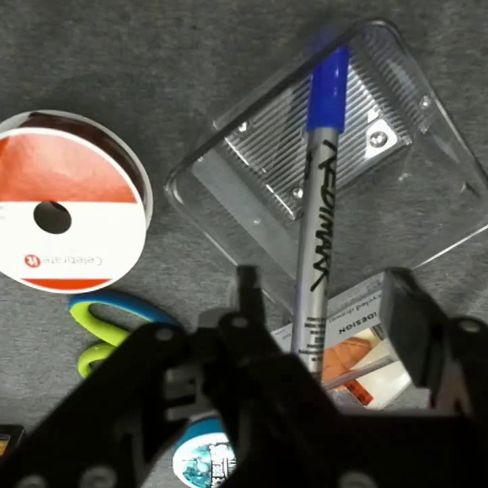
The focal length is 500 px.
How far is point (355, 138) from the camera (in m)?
0.262
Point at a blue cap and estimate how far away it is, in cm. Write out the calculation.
Location: (327, 106)
Edges: (325, 127), (330, 54)
Apparent size = √((330 - 325)² + (127 - 54)²) = 73 px
Physical size ≈ 3.4 cm
Depth = focal length × physical size / apparent size = 500 × 3.4 / 73 = 23.3 cm
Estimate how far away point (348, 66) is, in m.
0.240
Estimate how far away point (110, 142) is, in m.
0.252
